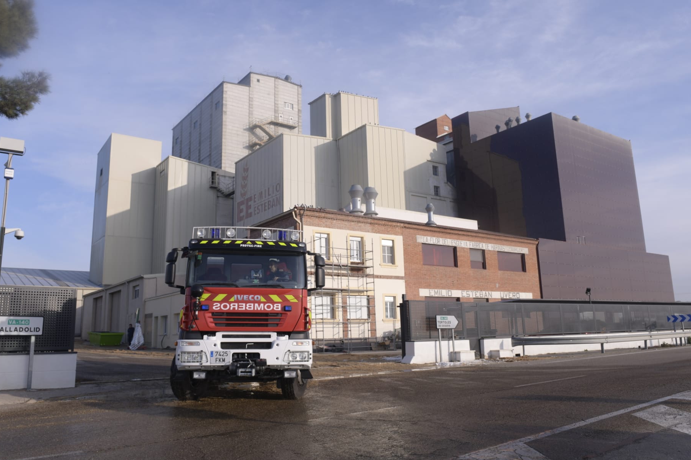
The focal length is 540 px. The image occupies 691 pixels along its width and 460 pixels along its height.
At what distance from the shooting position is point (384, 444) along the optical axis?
257 inches

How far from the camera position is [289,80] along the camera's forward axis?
205ft

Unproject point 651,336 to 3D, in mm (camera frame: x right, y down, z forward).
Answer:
(16623, 5768, 29594)

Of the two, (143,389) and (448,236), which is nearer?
(143,389)

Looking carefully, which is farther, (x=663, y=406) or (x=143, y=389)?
(x=143, y=389)

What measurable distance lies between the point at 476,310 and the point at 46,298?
15717mm

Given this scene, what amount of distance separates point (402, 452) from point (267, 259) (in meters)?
4.86

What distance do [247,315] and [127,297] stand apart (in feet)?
109

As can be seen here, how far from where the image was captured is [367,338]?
96.8 ft

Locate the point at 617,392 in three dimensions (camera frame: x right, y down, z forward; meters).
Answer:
(5.35, 3.20, 10.68)

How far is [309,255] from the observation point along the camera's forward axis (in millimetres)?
11856

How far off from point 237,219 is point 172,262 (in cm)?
3624

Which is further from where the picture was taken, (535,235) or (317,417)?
(535,235)

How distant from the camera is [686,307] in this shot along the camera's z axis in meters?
34.8

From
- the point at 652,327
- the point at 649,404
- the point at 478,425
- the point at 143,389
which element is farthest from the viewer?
the point at 652,327

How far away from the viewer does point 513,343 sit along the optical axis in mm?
23196

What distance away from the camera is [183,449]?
6.31 m

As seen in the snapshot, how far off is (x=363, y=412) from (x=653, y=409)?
15.0 feet

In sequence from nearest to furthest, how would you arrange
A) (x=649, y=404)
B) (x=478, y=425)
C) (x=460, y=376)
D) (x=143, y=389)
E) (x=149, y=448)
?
(x=149, y=448)
(x=478, y=425)
(x=649, y=404)
(x=143, y=389)
(x=460, y=376)

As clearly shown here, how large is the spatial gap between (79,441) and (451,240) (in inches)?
1149

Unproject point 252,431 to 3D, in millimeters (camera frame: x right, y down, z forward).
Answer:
(-1277, 2754, 7368)

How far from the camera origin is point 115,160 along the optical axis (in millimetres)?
49526

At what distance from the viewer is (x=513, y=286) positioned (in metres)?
36.7
